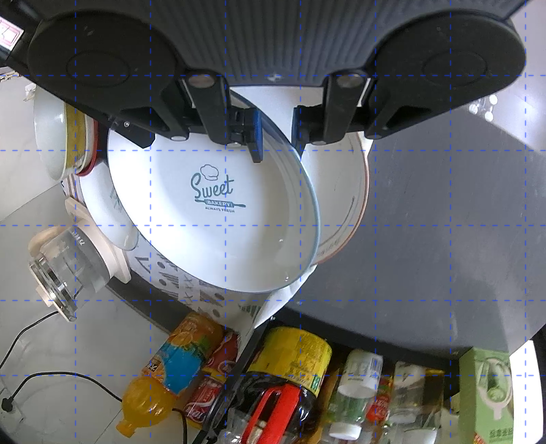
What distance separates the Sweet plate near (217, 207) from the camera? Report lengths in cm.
22.0
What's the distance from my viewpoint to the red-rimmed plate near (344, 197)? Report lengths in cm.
20.6
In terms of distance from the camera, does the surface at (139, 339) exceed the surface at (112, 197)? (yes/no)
Yes
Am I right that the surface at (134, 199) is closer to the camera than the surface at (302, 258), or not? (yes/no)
No
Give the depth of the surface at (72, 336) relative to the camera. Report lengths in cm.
39.4
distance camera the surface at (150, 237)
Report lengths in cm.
23.4
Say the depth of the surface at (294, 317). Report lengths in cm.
32.5
